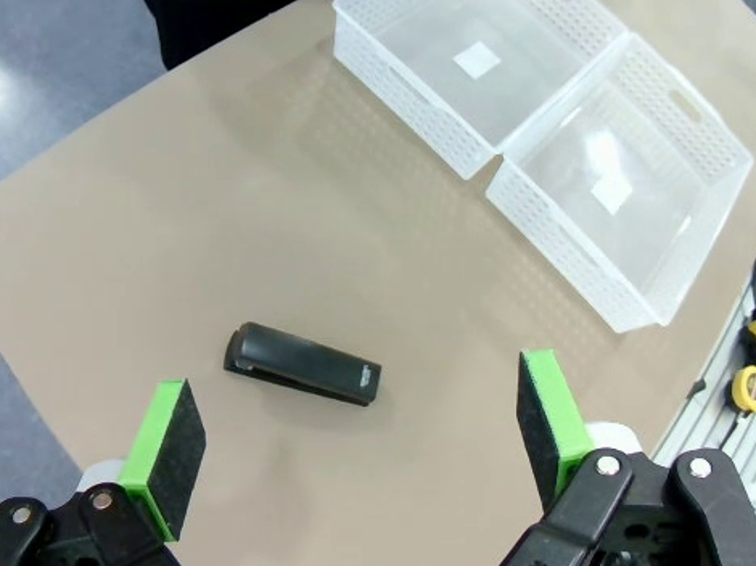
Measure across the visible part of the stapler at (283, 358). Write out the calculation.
Actual size ≈ 11.7 cm
Edges: (229, 343), (378, 385)
Size in the image = √((378 - 229)² + (385 - 343)²) = 155 px
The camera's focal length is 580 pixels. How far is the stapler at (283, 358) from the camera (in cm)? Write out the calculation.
Depth = focal length · actual size / size in the image = 580 · 11.7 / 155 = 43.8 cm
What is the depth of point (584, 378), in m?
0.488
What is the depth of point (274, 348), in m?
0.410
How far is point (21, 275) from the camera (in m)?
0.457
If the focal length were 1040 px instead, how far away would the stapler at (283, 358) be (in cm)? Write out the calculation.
Depth = focal length · actual size / size in the image = 1040 · 11.7 / 155 = 78.5 cm
